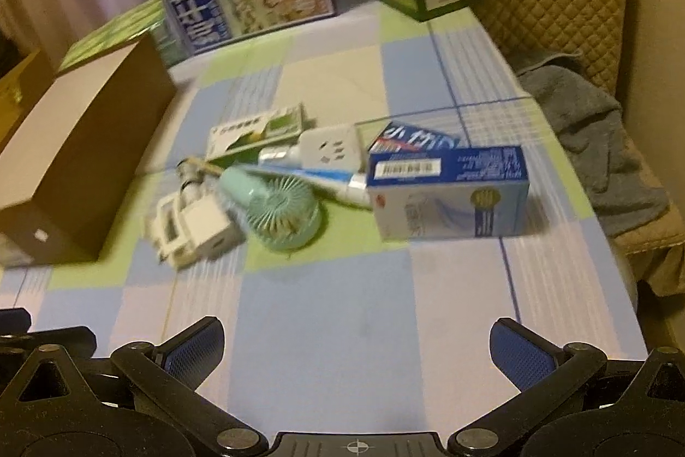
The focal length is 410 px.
In the depth comparison of the toothpaste box at pixel (x=438, y=194) and the cardboard box at pixel (x=50, y=196), the closer one is the toothpaste box.
Taking its longest dimension, the toothpaste box at pixel (x=438, y=194) measures about 11.7 centimetres.
A gripper closing on the toothpaste box at pixel (x=438, y=194) needs an opening of about 7.3 centimetres.
